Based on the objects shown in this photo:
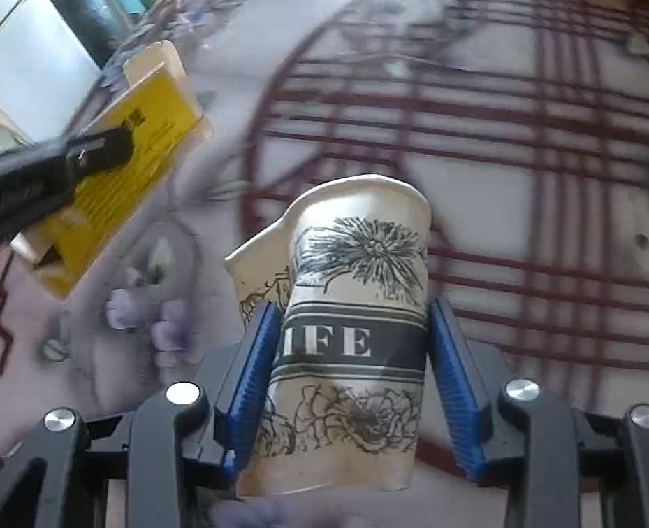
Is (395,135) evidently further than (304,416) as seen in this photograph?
Yes

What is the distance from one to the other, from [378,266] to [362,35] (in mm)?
271

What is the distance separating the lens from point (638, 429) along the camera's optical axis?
0.062 m

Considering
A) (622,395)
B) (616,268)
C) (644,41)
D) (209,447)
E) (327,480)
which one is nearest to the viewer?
(209,447)

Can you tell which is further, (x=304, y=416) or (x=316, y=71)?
(x=316, y=71)

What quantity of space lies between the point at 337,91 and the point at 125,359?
0.232 m

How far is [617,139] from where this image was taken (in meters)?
0.219

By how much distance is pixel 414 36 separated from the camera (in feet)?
0.962

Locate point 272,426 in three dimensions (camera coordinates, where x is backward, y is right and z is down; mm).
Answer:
(-100, -13, 40)

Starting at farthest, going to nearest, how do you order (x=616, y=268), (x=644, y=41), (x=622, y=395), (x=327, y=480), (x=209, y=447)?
(x=644, y=41)
(x=616, y=268)
(x=622, y=395)
(x=327, y=480)
(x=209, y=447)

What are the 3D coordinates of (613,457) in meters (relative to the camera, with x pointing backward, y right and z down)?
(-0.065, 0.055, 0.041)

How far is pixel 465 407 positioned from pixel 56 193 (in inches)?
4.79

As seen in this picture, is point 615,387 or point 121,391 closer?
point 615,387

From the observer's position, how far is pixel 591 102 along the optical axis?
0.233 m

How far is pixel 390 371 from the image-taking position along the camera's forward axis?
100 mm

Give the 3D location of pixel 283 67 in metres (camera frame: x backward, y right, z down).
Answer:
(-0.314, -0.034, -0.154)

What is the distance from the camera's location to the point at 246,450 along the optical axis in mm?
84

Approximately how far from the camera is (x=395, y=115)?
267 millimetres

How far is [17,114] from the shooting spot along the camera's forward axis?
4.370 feet

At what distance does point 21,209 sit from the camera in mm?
92

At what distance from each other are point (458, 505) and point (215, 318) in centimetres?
16.5

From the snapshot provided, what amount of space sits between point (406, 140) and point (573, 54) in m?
0.151

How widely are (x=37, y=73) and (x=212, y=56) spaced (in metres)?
1.579
